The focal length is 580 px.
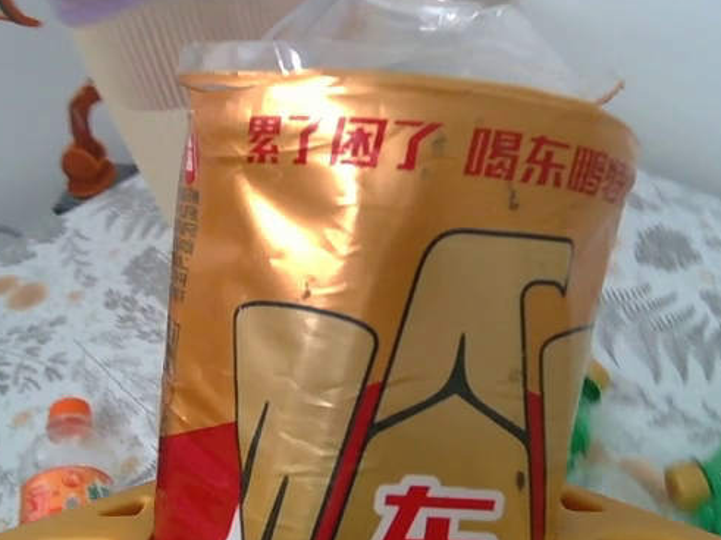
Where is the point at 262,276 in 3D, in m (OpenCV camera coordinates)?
(-0.010, 0.001, 0.060)

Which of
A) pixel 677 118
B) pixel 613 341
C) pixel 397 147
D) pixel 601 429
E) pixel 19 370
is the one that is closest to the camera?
pixel 397 147

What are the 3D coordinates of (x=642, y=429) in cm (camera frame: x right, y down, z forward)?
(20.2, 11.4, 41.3)

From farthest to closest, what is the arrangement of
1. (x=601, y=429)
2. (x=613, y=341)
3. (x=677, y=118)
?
(x=677, y=118)
(x=613, y=341)
(x=601, y=429)

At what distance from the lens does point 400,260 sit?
57 mm

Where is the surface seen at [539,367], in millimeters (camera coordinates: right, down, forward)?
(19, 10, 60)

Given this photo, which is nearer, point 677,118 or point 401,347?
point 401,347

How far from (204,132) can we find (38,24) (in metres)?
0.722

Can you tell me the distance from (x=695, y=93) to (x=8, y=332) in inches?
28.46

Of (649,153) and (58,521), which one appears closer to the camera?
(58,521)

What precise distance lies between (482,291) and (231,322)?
0.086ft

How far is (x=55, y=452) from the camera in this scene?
0.415m

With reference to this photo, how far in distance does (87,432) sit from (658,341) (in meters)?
0.451

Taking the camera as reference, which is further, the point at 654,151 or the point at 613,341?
the point at 654,151

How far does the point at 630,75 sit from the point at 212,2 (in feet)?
1.563

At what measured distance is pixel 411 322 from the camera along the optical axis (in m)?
0.057

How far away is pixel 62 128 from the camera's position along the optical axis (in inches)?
27.98

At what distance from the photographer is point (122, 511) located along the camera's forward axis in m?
0.078

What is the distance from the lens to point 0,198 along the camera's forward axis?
0.693m

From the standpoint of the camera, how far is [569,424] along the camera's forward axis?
63mm

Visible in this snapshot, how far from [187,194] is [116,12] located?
1.142ft

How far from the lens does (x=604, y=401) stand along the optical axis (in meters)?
0.434

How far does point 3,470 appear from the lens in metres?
0.435
